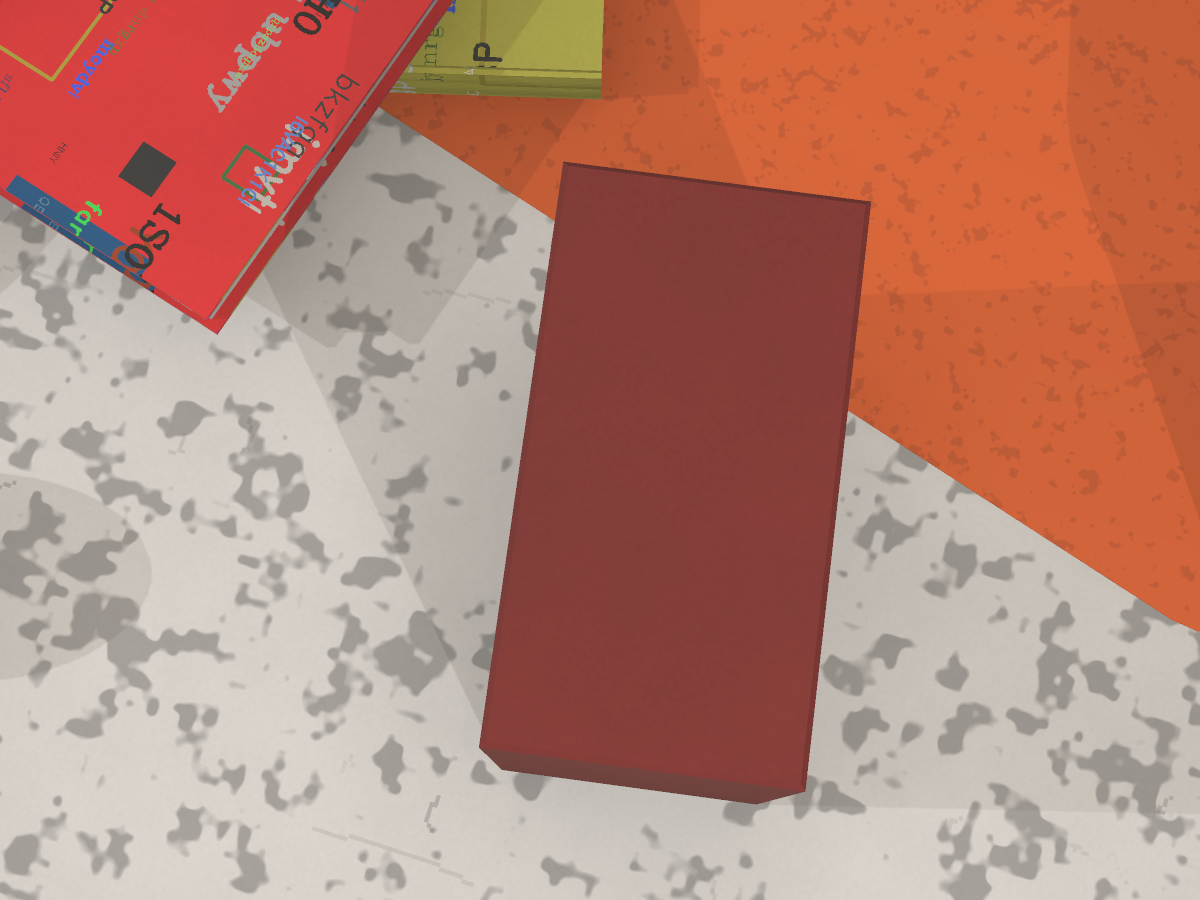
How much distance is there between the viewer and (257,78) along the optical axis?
1.063 feet

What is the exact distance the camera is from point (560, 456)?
10.14 inches

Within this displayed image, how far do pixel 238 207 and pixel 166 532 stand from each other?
0.055m

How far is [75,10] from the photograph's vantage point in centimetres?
32.6

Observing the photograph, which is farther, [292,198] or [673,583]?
[292,198]

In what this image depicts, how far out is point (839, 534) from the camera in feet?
1.086

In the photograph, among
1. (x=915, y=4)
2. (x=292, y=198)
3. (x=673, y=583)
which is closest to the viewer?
(x=673, y=583)

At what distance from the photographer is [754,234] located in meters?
0.264

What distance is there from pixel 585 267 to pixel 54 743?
128mm

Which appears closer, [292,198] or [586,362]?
[586,362]

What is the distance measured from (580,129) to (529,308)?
0.033 metres

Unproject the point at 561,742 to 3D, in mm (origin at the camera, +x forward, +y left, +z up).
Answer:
(250, 5, -37)

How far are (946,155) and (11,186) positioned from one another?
0.513 feet

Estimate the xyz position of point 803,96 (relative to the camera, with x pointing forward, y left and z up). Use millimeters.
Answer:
(346, -35, 61)

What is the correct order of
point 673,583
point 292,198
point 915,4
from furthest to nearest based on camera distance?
point 915,4, point 292,198, point 673,583

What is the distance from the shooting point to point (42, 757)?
323 millimetres

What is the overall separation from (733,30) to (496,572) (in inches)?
4.08

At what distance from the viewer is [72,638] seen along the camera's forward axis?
327 mm

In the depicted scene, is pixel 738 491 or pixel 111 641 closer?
pixel 738 491

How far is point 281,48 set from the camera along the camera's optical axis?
1.067 feet

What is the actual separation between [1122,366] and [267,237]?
0.145 metres

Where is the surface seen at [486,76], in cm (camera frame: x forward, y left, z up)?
(33.7, 1.9, 6.3)

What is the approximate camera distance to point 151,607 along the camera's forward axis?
1.075 ft
